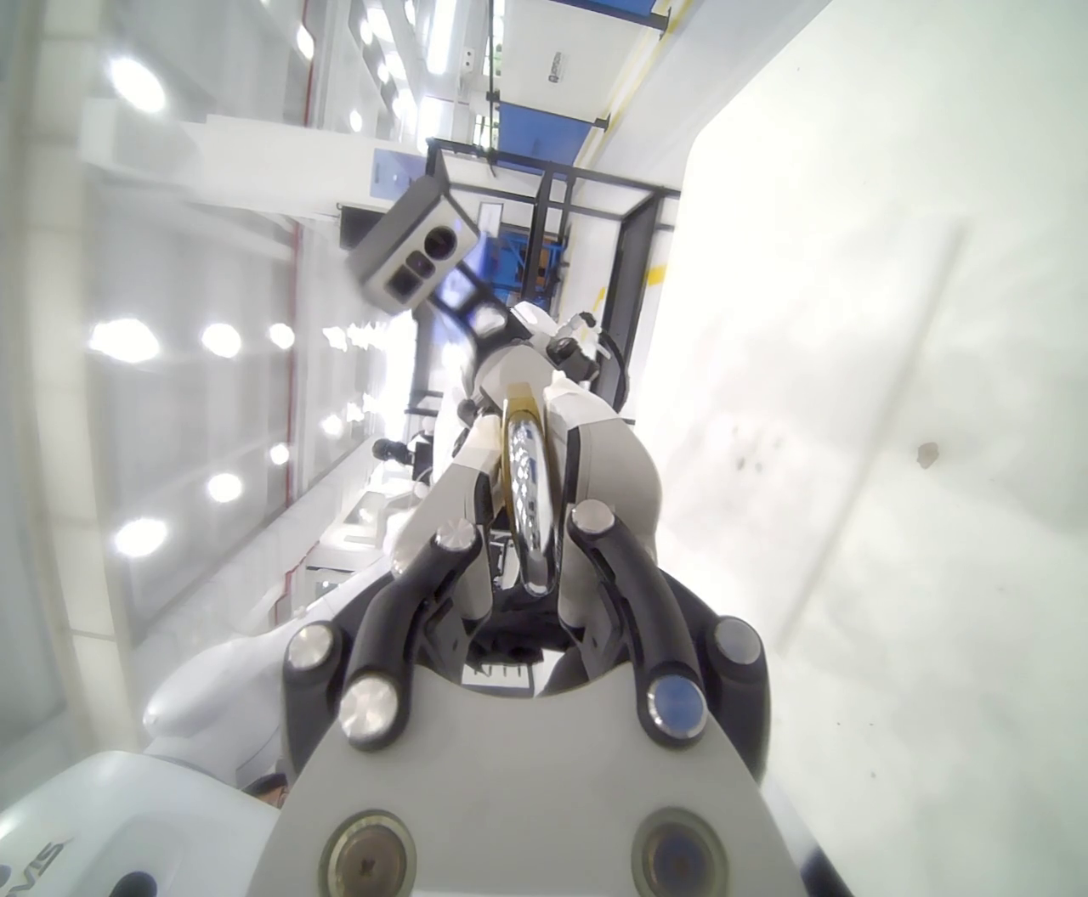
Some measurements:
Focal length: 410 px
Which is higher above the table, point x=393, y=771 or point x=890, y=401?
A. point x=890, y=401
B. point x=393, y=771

B. point x=393, y=771

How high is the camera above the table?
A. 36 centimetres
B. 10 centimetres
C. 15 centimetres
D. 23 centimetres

D. 23 centimetres

